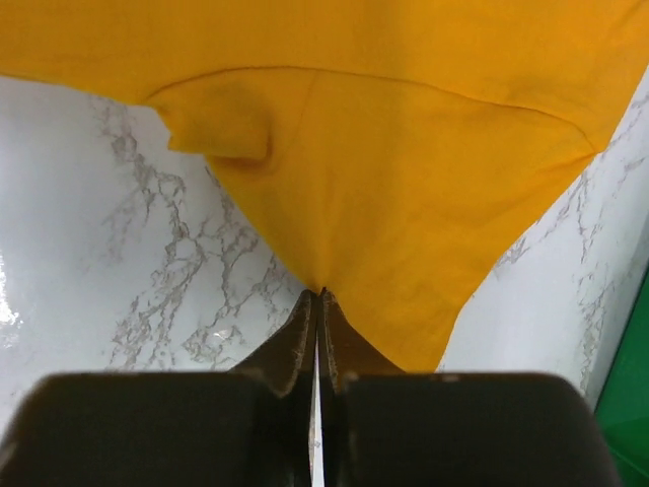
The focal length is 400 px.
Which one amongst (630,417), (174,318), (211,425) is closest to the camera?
(211,425)

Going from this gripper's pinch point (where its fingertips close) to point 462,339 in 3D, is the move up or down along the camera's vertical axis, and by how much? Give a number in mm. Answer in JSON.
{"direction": "down", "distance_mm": 27}

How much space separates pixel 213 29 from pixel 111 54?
0.093ft

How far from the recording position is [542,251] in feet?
0.670

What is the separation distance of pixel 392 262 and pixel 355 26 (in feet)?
0.282

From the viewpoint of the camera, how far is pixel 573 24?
0.523ft

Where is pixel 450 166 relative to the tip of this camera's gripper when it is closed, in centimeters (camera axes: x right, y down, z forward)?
(5.3, -5.2, 0.9)

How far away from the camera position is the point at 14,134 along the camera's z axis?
3.95 inches

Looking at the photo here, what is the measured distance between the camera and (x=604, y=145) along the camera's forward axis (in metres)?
0.184

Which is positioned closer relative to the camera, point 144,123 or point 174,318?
point 144,123

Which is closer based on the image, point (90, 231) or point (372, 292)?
point (90, 231)

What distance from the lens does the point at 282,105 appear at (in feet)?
0.418

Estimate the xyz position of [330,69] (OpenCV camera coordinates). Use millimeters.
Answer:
(3, -58, 130)

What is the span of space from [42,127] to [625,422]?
1.194ft

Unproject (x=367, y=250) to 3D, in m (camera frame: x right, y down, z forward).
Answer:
(0.018, 0.002, 0.154)

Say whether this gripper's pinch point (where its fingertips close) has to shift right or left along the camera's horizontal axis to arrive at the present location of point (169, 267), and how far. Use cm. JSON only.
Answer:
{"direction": "left", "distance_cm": 4.7}

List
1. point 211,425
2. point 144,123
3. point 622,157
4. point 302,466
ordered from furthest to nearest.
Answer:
point 622,157 → point 144,123 → point 302,466 → point 211,425

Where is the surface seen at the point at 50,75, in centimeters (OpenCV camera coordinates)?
(-6.8, -4.2, 9.8)

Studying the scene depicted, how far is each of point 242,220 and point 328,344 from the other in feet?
0.187

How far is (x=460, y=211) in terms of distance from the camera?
0.166 meters

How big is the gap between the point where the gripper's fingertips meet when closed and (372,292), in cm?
2.5

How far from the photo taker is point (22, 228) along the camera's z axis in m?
0.108

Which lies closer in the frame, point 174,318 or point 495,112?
point 174,318

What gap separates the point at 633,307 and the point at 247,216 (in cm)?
27.5

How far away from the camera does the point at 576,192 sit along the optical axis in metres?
0.201

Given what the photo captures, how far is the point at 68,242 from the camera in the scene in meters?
0.113

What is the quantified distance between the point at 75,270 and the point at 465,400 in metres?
0.120
